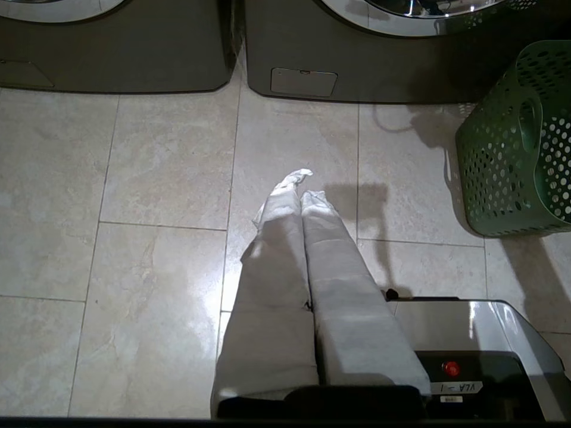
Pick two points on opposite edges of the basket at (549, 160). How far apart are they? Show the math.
Real size ~ 40.0 cm
Edge pixels: (549, 40), (549, 233)
Size in the image = 233 - 40 = 193 px
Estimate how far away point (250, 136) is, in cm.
108.8
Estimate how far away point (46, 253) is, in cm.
101.7
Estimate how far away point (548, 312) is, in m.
0.982
